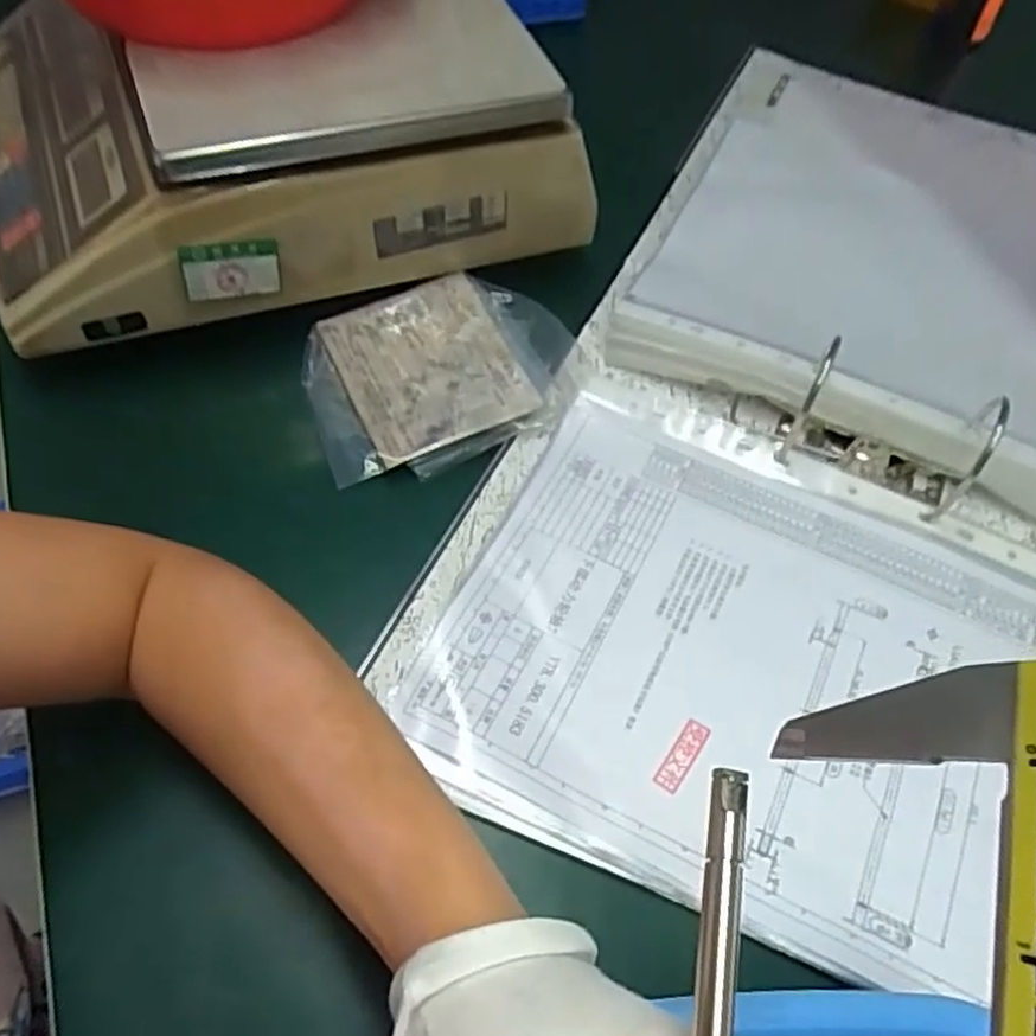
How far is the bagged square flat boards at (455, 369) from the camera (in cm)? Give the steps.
Edge pixels: (315, 423), (569, 333)
Real span ≈ 14.8 cm
Span in the image = √((569 − 315)² + (423 − 333)²) = 269 px
Focal length ≈ 800 px
Distance = focal length × real span / span in the image = 800 × 14.8 / 269 = 44.0 cm
